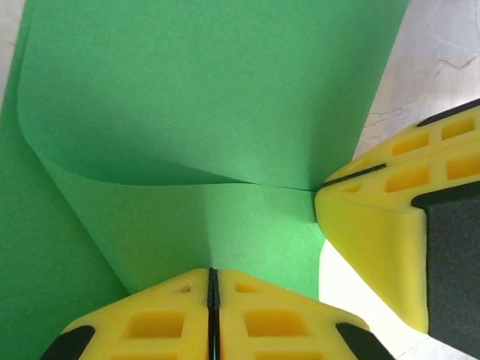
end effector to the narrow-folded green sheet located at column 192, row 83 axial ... 0.010 m.
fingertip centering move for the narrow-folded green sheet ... 0.005 m left / 0.052 m up.
